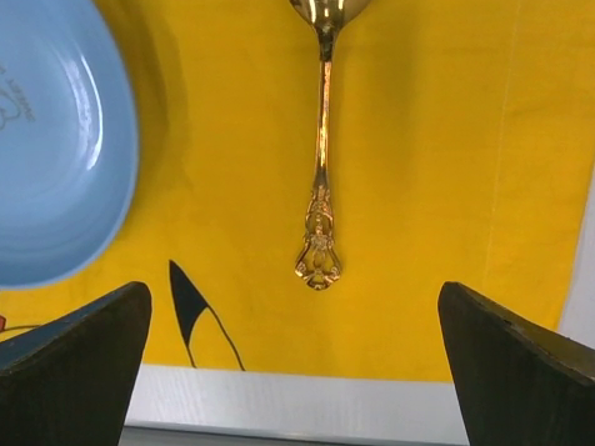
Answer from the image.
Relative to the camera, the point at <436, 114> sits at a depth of twenty-three centimetres.
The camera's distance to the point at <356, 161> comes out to twenty-four centimetres.
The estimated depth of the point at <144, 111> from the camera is twenty-five centimetres.
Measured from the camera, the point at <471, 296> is thirteen centimetres away.
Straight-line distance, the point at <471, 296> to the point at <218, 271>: eighteen centimetres.
